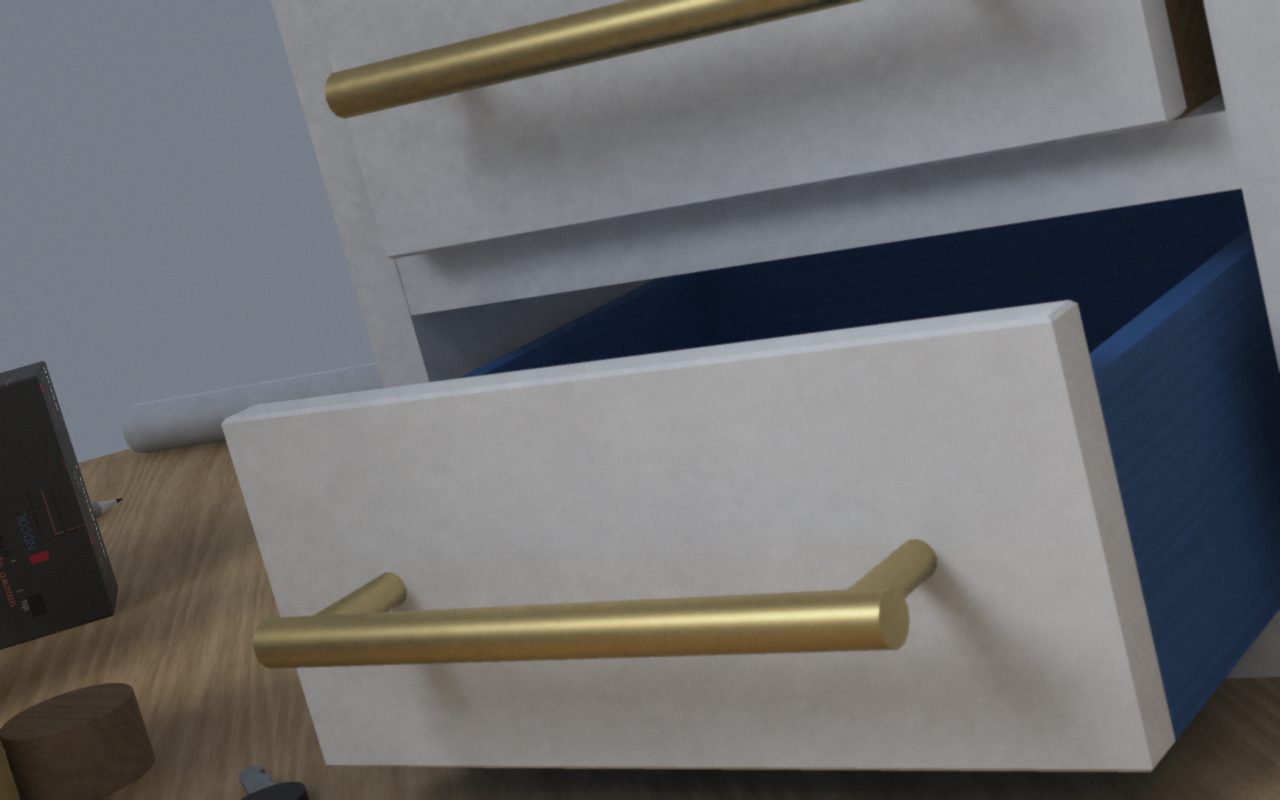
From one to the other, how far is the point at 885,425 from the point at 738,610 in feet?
0.147

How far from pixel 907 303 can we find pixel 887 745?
21.0 centimetres

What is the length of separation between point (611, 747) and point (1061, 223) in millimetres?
204

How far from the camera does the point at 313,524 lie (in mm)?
501

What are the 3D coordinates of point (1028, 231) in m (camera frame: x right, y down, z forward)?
(0.104, -0.045, 0.593)

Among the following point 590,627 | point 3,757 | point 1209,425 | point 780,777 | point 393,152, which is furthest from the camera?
point 3,757

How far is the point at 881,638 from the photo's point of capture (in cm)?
38.3

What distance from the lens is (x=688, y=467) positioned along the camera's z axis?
1.439 ft

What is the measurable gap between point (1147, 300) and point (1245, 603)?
0.145 m

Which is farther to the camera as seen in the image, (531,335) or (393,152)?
(531,335)

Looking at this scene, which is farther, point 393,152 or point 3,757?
point 3,757

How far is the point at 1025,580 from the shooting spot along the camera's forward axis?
0.405 meters

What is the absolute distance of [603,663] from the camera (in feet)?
1.532

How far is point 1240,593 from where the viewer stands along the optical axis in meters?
0.451

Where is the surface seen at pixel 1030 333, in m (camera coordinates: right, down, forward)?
(0.069, -0.012, 0.389)

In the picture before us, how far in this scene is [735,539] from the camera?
43.8cm

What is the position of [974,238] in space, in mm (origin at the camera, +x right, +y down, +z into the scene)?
(91, -44, 602)

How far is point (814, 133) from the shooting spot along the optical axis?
481 mm

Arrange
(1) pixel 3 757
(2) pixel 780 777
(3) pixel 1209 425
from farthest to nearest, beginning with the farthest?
(1) pixel 3 757 > (2) pixel 780 777 > (3) pixel 1209 425

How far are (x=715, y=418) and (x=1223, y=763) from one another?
123 mm

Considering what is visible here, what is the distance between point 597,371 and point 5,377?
41.6cm

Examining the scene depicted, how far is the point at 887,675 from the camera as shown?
0.428m

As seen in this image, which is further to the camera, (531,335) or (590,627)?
(531,335)
